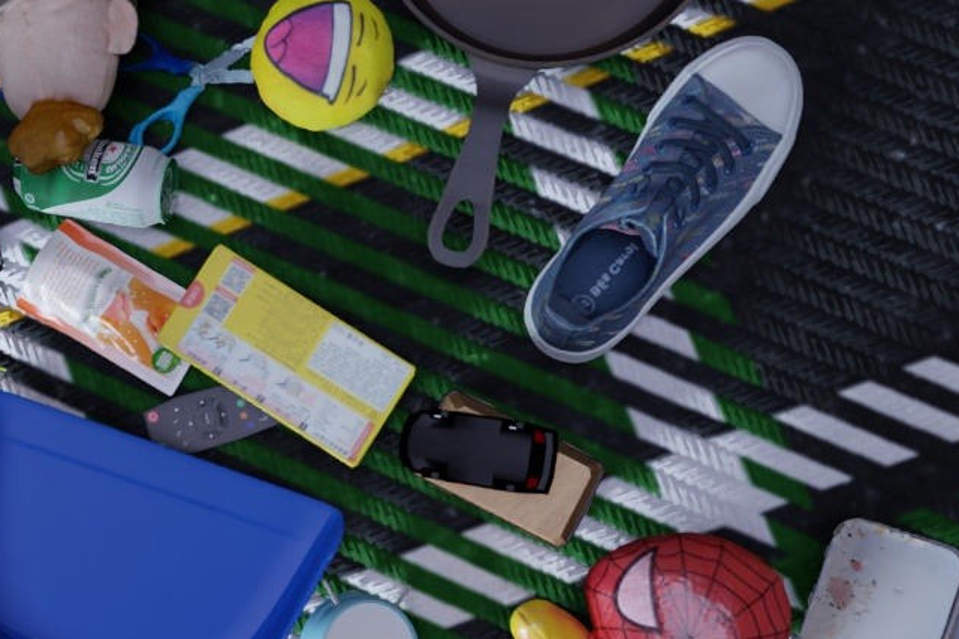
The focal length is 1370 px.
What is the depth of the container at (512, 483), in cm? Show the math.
Edge pixels: (408, 417), (588, 509)
Actual span ~ 12.5 cm
Span in pixels = sqrt((588 - 408)**2 + (509 - 417)**2) = 202 px
Distance = focal length * actual span / span in pixels = 1370 * 12.5 / 202 = 84.8 cm
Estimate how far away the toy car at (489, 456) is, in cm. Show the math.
Edge pixels: (399, 439), (555, 463)
Actual span ~ 9.3 cm
Span in pixels = sqrt((555 - 399)**2 + (463 - 439)**2) = 158 px
Distance = focal length * actual span / span in pixels = 1370 * 9.3 / 158 = 80.6 cm
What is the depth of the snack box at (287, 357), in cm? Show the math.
Edge pixels: (186, 290), (388, 419)
Actual span ~ 15.3 cm
Span in pixels = sqrt((388 - 186)**2 + (419 - 290)**2) = 240 px
Distance = focal length * actual span / span in pixels = 1370 * 15.3 / 240 = 87.3 cm
